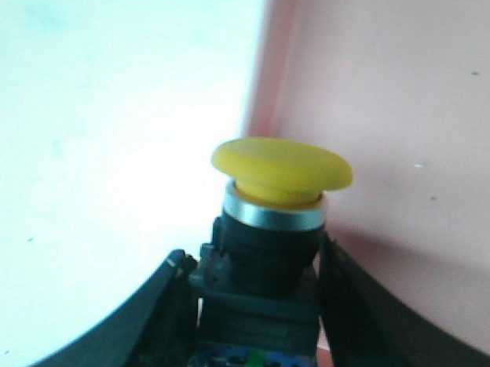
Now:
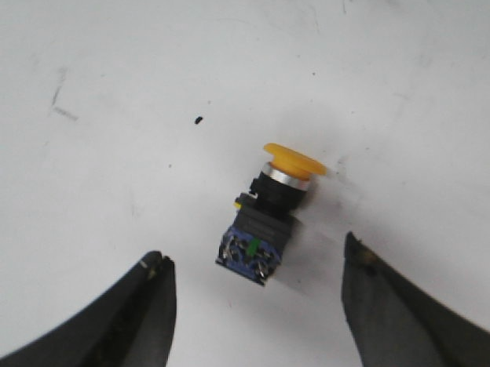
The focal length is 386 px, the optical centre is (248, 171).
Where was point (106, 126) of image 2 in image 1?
out of view
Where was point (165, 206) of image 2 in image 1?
out of view
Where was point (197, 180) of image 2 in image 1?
out of view
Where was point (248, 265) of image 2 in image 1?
out of view
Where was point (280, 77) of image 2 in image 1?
out of view
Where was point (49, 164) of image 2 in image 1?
out of view
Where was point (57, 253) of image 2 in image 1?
out of view
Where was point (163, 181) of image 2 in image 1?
out of view
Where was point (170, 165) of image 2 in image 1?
out of view
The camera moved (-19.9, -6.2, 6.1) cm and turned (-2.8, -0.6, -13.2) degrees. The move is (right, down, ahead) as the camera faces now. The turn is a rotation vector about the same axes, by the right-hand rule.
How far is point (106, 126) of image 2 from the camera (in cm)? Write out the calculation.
Same point in image 1: out of view, so can't triangulate
Depth ≈ 25.4 cm
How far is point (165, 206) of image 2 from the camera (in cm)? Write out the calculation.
Same point in image 1: out of view, so can't triangulate
Depth ≈ 25.4 cm
